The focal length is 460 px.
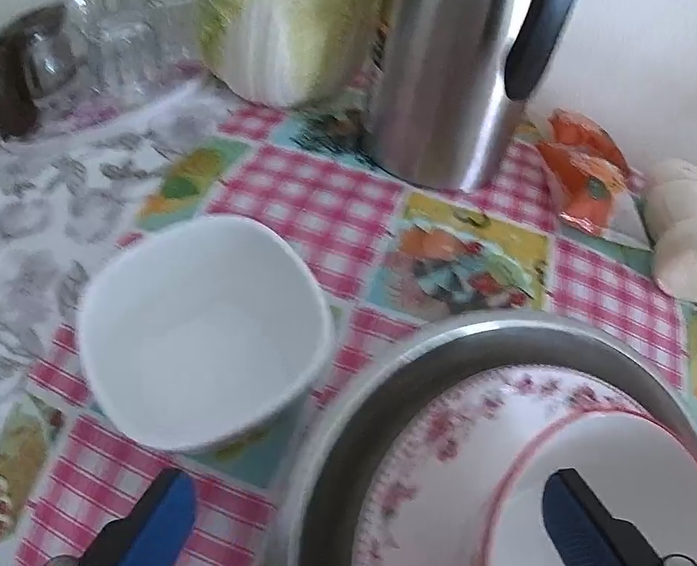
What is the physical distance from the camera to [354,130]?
38.4cm

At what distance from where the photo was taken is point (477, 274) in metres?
0.295

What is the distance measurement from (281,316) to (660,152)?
474 millimetres

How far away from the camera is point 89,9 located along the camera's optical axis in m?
0.383

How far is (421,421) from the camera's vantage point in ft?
0.561

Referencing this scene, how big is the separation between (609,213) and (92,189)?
40.4 cm

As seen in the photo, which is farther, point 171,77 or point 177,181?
point 171,77

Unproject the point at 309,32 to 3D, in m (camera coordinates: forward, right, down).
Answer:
(0.306, -0.030, -0.191)

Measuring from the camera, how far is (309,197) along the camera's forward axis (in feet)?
1.053

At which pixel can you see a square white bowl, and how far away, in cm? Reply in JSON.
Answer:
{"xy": [206, 328], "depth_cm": 24.6}

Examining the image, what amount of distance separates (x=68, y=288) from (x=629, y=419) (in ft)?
1.041

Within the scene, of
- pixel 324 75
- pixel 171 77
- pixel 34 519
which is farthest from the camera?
pixel 171 77

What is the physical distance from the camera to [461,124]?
30.3 cm

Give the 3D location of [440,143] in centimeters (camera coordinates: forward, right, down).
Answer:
(31.8, 6.6, -10.4)

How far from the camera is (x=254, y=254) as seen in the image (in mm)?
222

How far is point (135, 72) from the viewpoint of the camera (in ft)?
1.151

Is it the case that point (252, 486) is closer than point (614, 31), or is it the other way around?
point (252, 486)

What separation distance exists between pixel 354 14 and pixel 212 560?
1.207 ft
